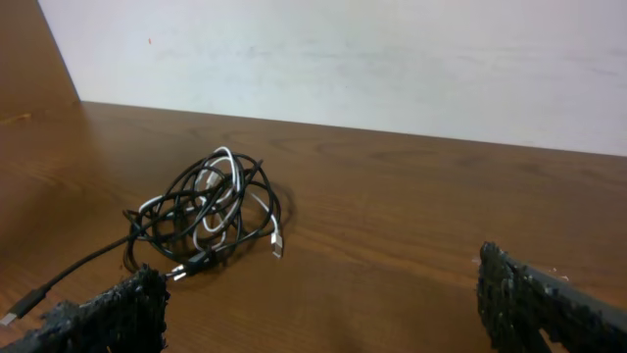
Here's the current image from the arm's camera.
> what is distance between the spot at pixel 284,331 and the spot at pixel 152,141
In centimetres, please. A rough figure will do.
51
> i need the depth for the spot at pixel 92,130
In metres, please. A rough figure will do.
0.71
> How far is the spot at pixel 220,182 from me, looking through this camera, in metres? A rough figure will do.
0.34
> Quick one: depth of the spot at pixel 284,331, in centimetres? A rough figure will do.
26
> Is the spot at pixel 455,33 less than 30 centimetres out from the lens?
No
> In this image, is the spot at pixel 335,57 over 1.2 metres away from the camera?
No
